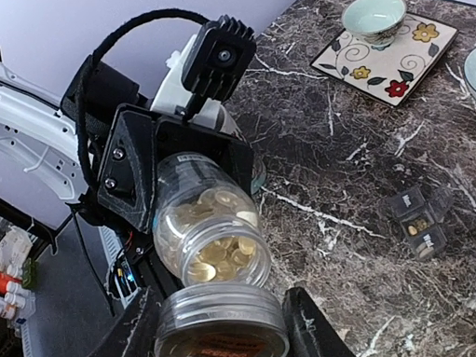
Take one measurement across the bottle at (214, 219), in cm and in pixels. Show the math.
Physical size ≈ 4.7 cm
Edges: (154, 219), (258, 219)
Size in pixels = 258 − 154 = 104 px
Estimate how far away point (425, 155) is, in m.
0.365
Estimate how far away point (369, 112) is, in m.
0.457
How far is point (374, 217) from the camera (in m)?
0.362
